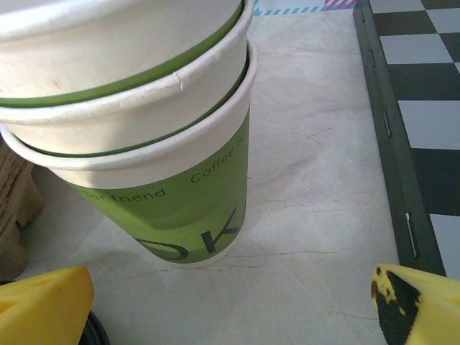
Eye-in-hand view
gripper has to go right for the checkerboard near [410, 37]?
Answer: yes
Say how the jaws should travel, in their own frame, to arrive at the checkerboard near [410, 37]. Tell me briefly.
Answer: Shift 136mm to the right, 71mm up and 168mm forward.
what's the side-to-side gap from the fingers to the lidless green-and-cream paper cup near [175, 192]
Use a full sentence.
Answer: The side offset from the fingertips to the lidless green-and-cream paper cup near [175, 192] works out to 18mm to the left.
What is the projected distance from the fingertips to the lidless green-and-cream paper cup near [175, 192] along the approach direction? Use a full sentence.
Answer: The lidless green-and-cream paper cup near [175, 192] lies ahead of the gripper tips, along the gripper axis, by 11mm.
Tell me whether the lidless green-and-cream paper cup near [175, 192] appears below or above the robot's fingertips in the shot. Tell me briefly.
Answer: In the shot, the lidless green-and-cream paper cup near [175, 192] is above the robot's fingertips.
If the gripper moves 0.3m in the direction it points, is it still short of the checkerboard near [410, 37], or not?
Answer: no
